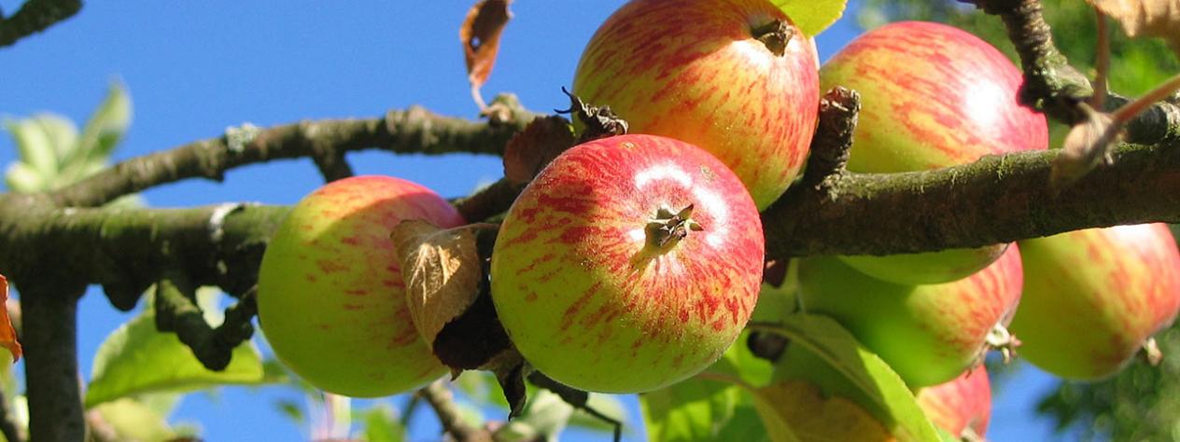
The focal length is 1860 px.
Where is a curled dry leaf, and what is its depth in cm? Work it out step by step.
Pixel: (458, 302)
Edges: (415, 219), (514, 413)
Span in the image = √((514 - 415)² + (413 - 219)²) = 218 px
Actual span ≈ 5.5 cm
Distance = focal length × actual span / span in the image = 1860 × 5.5 / 218 = 46.9 cm
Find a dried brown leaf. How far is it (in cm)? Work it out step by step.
Pixel: (437, 272)
Edges: (432, 224), (433, 340)
Span in the image = √((433 - 432)² + (340 - 224)²) = 116 px
Actual span ≈ 2.9 cm
Distance = focal length × actual span / span in the image = 1860 × 2.9 / 116 = 46.5 cm
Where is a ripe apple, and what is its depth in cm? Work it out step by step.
Pixel: (628, 264)
Edges: (505, 328), (751, 200)
Span in the image = √((751 - 505)² + (328 - 200)²) = 277 px
Actual span ≈ 6.5 cm
Distance = focal length × actual span / span in the image = 1860 × 6.5 / 277 = 43.6 cm
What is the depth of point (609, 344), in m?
0.433
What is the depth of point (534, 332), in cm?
43.7
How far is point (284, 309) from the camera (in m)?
0.516
